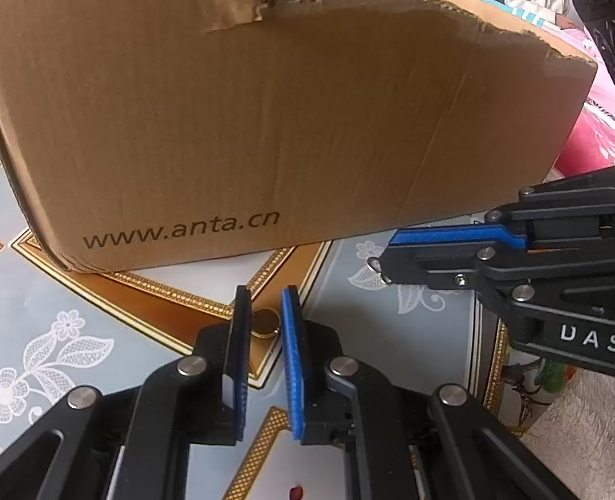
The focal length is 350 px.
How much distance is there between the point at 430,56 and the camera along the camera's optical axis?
0.102m

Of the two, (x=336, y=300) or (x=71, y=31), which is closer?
(x=71, y=31)

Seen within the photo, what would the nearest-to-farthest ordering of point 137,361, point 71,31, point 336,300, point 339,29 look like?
point 71,31
point 339,29
point 137,361
point 336,300

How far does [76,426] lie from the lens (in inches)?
2.13

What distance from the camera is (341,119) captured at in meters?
0.112

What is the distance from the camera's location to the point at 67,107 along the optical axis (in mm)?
74

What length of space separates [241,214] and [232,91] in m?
0.051

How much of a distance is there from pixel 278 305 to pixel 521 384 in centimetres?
11.3

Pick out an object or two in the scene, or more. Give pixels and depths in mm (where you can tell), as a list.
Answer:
- small gold ring (266,324)
- fluffy white cloth (603,455)
- torn brown cardboard box (260,104): 97 mm

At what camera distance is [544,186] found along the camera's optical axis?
0.424 feet

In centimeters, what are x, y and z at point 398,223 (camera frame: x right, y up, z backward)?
(4.6, 1.3, -17.4)

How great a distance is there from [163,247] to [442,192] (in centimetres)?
13.4

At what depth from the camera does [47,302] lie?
11.4 centimetres

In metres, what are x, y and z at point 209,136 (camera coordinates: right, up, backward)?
(-0.029, 0.034, -0.099)

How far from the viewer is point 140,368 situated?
0.108m

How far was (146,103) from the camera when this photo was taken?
8.4 centimetres

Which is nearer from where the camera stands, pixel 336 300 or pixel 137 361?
pixel 137 361

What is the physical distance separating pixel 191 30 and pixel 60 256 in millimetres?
99
